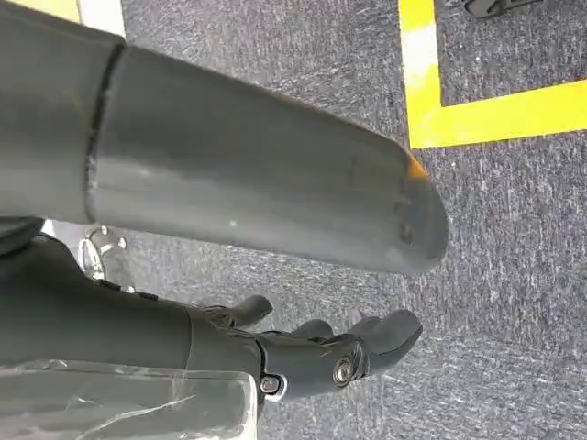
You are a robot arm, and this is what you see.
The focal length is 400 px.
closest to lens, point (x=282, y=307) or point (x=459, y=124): point (x=459, y=124)
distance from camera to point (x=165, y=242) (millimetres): 1390
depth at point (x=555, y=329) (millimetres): 539
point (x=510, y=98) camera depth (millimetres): 533
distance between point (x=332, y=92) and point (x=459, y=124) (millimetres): 262
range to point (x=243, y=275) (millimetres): 1082
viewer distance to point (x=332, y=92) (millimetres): 758
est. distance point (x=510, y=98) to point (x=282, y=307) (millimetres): 681
